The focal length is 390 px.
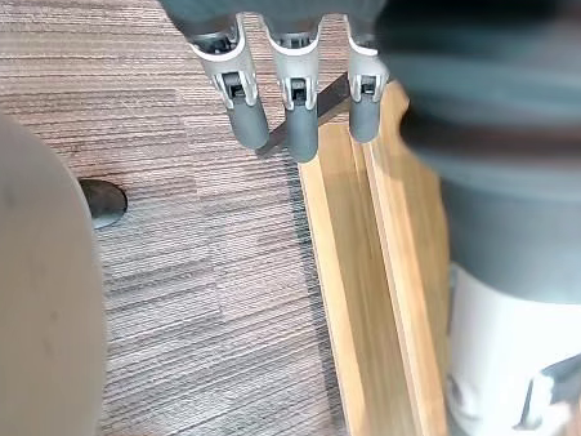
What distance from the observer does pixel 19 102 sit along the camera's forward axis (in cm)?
48.1

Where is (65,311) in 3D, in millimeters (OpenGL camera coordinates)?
(-78, -32, -141)

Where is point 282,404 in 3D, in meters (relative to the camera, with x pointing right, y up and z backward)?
(-0.011, -0.285, -0.600)

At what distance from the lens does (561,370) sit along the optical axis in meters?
0.059

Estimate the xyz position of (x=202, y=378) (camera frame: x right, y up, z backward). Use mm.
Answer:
(-122, -224, -557)

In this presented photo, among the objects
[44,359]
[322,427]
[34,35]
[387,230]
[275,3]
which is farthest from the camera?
[322,427]

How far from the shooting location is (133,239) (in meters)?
0.527

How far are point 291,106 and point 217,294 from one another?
451 mm

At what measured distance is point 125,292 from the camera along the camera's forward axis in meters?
0.521

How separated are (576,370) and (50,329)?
0.474 feet

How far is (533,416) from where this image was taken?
0.213ft

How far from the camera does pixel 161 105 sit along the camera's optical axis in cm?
54.4

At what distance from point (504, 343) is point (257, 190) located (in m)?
0.545

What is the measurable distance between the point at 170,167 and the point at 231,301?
210mm

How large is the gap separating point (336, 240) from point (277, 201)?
126 mm

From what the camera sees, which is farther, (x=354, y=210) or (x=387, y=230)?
(x=354, y=210)

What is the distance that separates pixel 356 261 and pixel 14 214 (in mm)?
448

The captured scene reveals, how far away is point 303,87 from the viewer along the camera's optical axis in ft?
0.475

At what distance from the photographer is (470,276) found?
5.9 cm

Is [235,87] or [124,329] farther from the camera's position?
[124,329]

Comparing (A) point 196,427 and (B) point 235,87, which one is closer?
(B) point 235,87

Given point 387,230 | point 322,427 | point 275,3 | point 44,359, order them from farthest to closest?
point 322,427
point 387,230
point 44,359
point 275,3

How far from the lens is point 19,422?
113 millimetres
